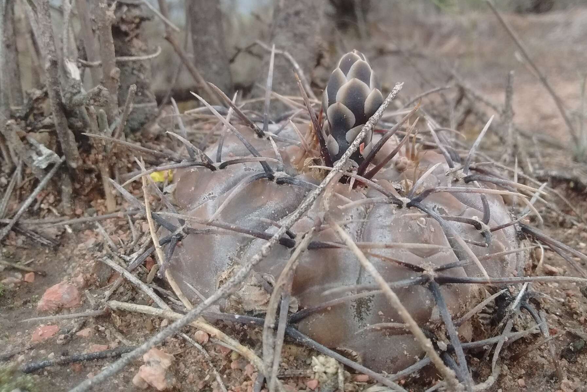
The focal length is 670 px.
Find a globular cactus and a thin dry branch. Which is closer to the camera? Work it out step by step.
Globular cactus: at (362, 203), depth ≈ 18.4 cm
Thin dry branch: at (506, 27), depth ≈ 31.7 cm
Depths: 18.4 < 31.7
Closer: globular cactus
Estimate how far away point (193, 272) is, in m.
0.19
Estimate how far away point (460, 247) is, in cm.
19.3
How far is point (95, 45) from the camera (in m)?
0.23
